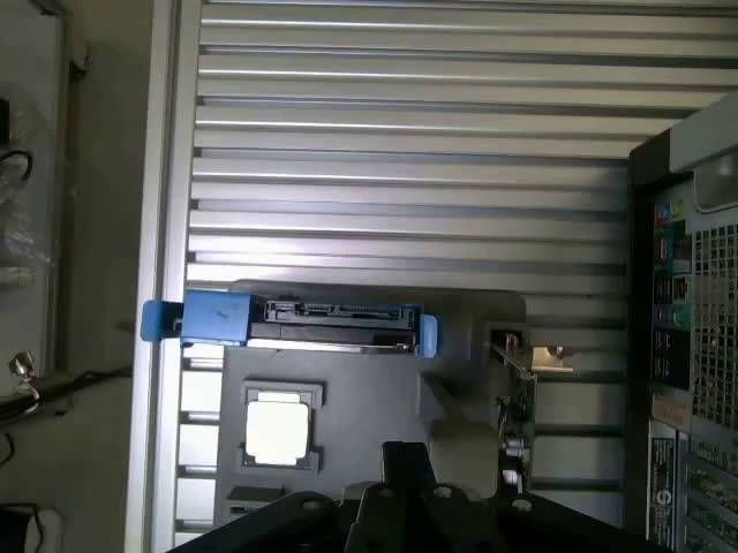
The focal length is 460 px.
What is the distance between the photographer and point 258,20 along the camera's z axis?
0.351 m

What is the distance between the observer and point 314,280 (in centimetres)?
34.0

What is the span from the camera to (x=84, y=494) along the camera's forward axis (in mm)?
1149

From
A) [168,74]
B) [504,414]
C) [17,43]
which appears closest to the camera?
[504,414]

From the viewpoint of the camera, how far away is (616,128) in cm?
34.1

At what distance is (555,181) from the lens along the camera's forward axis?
1.118 feet

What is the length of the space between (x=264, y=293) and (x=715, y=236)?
28.9 cm

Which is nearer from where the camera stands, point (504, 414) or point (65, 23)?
point (504, 414)

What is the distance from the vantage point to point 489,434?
18.8cm

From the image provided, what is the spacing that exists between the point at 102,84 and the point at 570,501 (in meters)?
1.403

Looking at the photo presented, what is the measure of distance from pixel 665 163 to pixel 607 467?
21.8 cm

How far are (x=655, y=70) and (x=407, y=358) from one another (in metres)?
0.290

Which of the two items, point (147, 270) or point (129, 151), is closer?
point (147, 270)

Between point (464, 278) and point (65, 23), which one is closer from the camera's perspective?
point (464, 278)

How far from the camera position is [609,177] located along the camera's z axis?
340 millimetres

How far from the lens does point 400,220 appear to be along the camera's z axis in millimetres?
342

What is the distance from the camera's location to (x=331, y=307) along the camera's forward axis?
0.183 m

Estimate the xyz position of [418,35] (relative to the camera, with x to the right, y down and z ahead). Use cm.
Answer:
(3.9, -19.0, 34.7)

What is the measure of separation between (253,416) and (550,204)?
26.6cm

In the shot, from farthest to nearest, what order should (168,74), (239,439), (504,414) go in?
(168,74), (239,439), (504,414)

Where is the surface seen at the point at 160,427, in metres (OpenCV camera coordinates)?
(-0.155, 0.110, 0.338)

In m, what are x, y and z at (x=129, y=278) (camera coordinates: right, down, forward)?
(-0.620, -0.010, 1.174)

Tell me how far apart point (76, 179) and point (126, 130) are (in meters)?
0.183
